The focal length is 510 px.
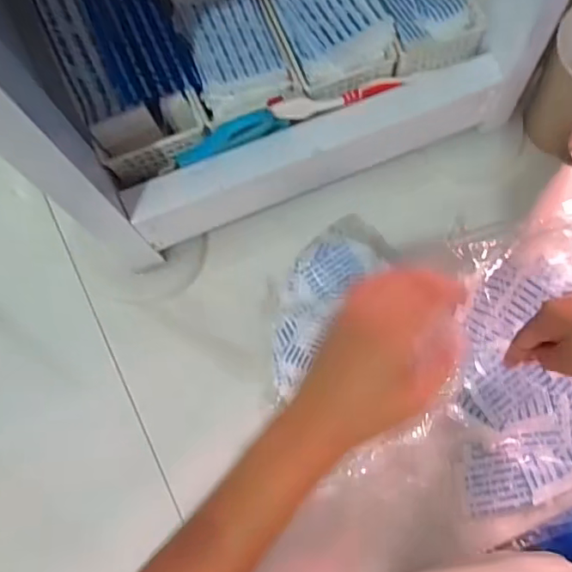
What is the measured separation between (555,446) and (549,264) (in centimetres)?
16.5

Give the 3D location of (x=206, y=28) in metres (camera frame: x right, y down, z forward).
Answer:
(-0.046, -0.172, 0.424)

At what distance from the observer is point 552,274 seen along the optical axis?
431 mm

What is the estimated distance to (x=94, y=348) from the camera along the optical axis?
1.574ft

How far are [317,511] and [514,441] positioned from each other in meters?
0.182

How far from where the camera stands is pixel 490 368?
1.363ft

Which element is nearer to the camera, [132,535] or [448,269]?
[448,269]

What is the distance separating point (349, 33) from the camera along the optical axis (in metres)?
0.420

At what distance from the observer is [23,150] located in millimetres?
315

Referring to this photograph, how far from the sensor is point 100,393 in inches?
18.95

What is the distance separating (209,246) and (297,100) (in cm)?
14.6

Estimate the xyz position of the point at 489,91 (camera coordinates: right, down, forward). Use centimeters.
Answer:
(17.0, -15.4, 42.9)

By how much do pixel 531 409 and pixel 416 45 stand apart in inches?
12.18

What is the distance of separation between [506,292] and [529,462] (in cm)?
15.4

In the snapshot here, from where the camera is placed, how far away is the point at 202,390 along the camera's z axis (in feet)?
1.519

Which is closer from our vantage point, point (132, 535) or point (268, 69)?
point (268, 69)

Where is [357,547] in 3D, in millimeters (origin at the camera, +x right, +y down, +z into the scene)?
(58, 213, 380)

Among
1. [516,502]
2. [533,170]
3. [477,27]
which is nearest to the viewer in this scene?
[516,502]

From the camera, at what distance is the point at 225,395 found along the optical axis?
0.462 metres

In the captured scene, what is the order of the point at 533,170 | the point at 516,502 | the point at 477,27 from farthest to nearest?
the point at 533,170, the point at 477,27, the point at 516,502

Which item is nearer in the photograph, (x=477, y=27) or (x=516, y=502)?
(x=516, y=502)

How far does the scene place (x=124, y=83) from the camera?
42.0 centimetres

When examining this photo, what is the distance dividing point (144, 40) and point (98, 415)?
29.4 cm
